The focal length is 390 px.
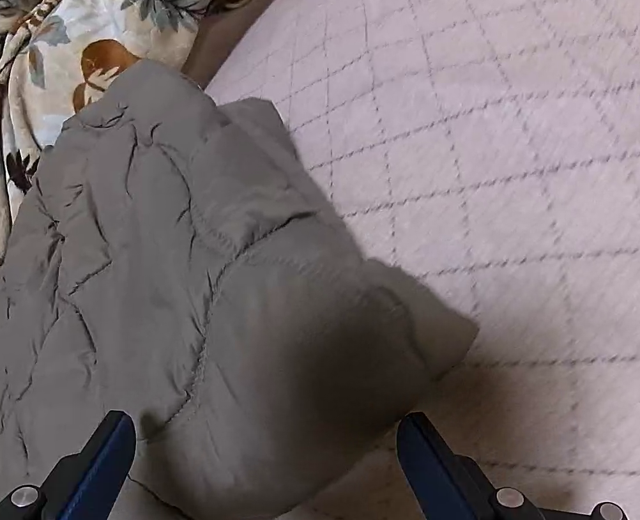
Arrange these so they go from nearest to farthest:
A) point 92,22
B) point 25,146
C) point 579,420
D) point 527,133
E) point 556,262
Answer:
point 579,420, point 556,262, point 527,133, point 92,22, point 25,146

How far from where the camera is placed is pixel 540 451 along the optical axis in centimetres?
10.2

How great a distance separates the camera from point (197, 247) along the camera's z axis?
124 millimetres

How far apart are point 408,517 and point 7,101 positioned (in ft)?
1.871

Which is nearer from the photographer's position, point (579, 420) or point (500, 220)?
point (579, 420)

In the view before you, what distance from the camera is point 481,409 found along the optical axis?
0.122 meters

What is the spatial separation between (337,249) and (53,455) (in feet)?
0.578

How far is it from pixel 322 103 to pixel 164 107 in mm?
96

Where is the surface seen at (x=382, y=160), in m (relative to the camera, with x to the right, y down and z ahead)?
(0.031, -0.048, 0.185)

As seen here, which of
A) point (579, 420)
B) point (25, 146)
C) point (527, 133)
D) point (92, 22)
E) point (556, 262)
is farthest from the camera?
point (25, 146)

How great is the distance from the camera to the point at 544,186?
0.421ft

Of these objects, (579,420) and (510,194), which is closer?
(579,420)

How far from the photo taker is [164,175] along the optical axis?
0.493 feet

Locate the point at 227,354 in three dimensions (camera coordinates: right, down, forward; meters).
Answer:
(-0.026, 0.027, 0.107)

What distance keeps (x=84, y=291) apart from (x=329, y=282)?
0.463 ft

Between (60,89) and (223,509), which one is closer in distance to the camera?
(223,509)

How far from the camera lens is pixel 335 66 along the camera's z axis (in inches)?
9.28

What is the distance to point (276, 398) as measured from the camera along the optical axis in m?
0.102

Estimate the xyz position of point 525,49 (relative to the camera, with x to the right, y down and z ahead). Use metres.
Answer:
(0.098, -0.100, 0.147)

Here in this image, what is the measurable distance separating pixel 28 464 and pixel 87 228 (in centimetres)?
14.7

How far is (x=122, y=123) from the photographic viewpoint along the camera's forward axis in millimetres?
221

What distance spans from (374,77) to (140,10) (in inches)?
10.61

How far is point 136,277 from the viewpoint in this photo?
0.151 metres
